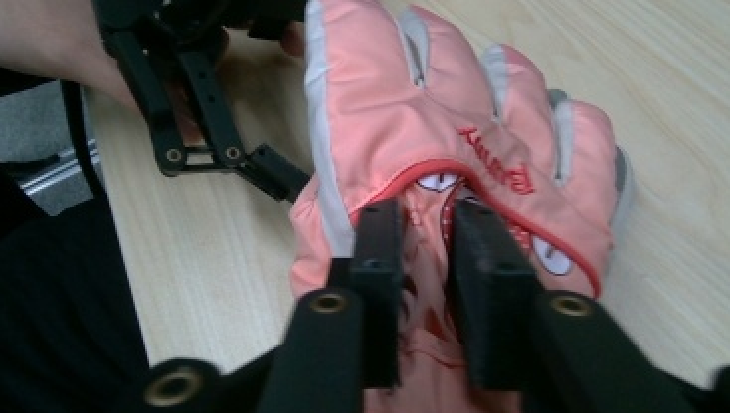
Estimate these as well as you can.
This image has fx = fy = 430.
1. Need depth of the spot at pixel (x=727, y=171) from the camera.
Maybe 181 mm.
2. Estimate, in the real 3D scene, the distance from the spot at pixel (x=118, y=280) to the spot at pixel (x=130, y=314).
approx 27 mm
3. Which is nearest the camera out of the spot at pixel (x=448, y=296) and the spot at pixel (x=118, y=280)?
The spot at pixel (x=448, y=296), I think.
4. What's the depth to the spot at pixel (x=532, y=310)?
It's 72 mm away.
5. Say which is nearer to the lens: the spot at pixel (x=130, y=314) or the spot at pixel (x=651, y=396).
The closer one is the spot at pixel (x=651, y=396).
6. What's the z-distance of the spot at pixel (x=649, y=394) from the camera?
About 50 mm from the camera.
